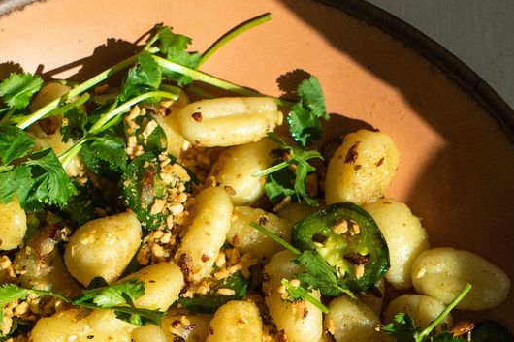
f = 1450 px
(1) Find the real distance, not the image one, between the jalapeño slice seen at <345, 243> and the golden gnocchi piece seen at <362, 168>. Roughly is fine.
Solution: 1 inch
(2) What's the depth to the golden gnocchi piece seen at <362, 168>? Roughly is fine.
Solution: 18 inches
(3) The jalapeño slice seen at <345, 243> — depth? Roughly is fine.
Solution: 18 inches
